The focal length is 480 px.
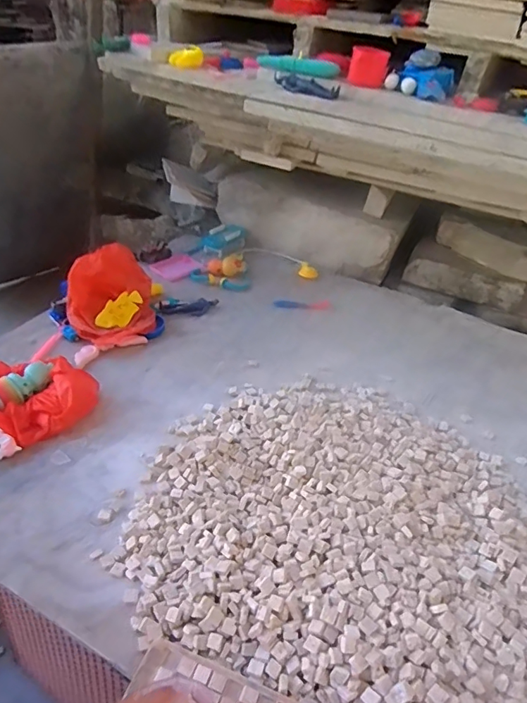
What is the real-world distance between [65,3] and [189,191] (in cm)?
132.2

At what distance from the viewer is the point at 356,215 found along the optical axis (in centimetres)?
123.3

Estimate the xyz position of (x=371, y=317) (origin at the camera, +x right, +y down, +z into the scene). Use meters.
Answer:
(0.235, -0.064, 1.095)

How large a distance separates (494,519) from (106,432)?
57.3 cm

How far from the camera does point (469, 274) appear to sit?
122.0 cm

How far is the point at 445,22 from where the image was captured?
94.6 centimetres

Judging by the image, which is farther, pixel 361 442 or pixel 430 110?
pixel 430 110

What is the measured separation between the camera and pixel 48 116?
1.37 m

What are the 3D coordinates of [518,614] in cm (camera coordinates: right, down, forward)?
(28.4, 29.5, 50.7)

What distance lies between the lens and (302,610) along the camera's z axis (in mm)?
489

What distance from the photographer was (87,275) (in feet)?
3.05

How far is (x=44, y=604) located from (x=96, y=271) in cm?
61.7

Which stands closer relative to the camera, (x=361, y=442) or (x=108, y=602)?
(x=108, y=602)

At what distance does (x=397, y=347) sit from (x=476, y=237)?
44.3 cm

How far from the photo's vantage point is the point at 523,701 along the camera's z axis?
43.8 centimetres

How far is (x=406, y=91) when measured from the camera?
91.6 cm

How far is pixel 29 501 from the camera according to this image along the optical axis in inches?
24.41

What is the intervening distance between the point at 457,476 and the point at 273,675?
15.24 inches

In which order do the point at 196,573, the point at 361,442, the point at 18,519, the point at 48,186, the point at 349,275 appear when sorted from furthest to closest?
the point at 48,186 → the point at 349,275 → the point at 361,442 → the point at 18,519 → the point at 196,573

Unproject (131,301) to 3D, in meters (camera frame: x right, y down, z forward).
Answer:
(-0.265, -0.092, 0.983)

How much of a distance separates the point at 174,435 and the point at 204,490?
14.2 cm

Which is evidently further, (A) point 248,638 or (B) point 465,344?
(B) point 465,344

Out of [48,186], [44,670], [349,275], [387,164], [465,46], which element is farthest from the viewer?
[48,186]
